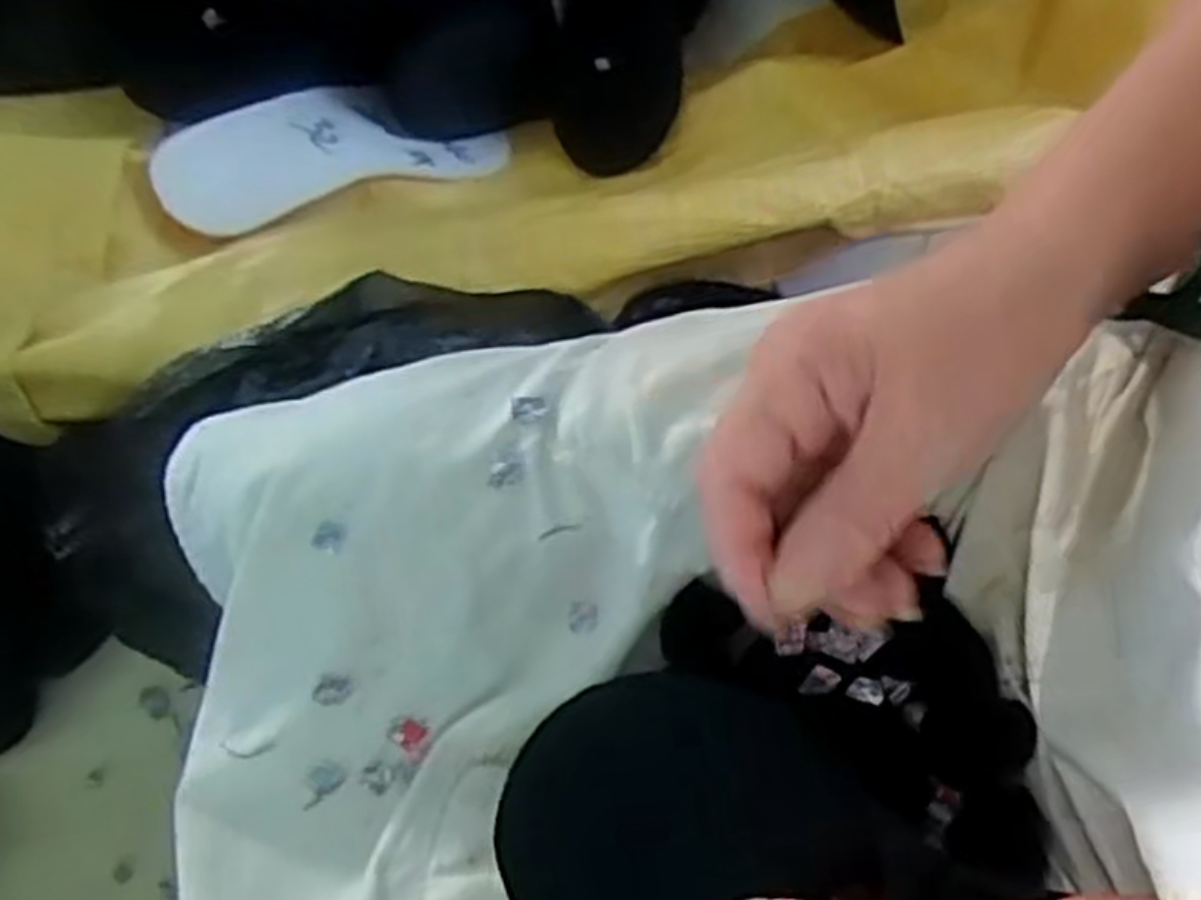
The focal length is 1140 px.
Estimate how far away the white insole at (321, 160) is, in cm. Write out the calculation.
Edges: (170, 217), (506, 137)
Actual size ≈ 24.2 cm
Size in the image = sqrt((506 - 170)^2 + (217 - 137)^2) = 345 px
Depth = focal length * actual size / size in the image = 1140 * 24.2 / 345 = 80.0 cm
